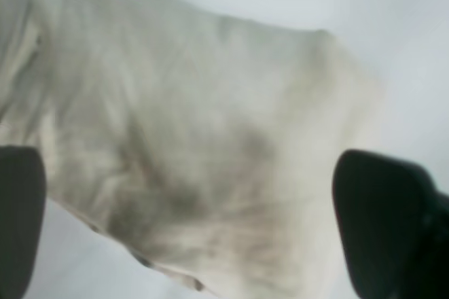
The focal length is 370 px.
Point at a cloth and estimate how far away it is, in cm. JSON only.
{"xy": [189, 111], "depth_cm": 27.0}
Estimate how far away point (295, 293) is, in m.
0.228
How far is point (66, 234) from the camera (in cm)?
26.7
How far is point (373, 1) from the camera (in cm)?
26.3
